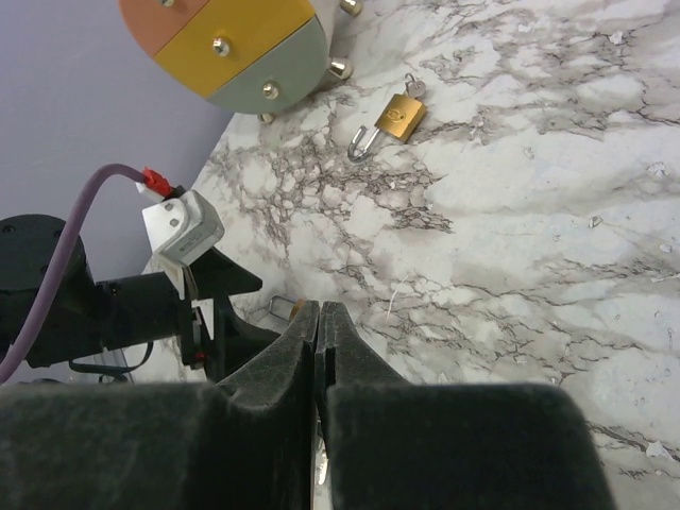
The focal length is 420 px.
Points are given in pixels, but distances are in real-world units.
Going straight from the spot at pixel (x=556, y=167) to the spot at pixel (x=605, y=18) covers 132 millimetres.
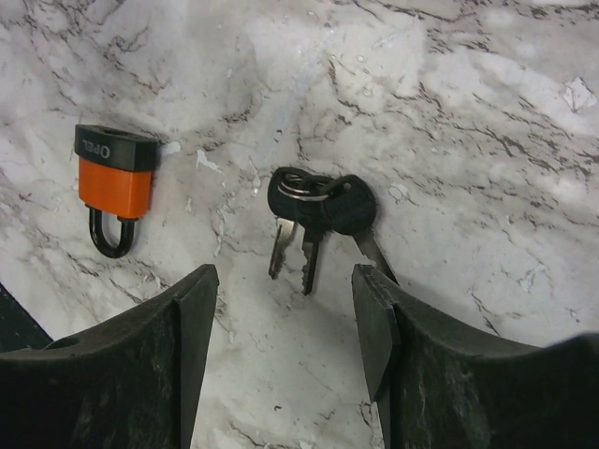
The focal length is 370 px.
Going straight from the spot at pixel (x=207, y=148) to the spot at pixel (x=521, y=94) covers 139 millimetres.
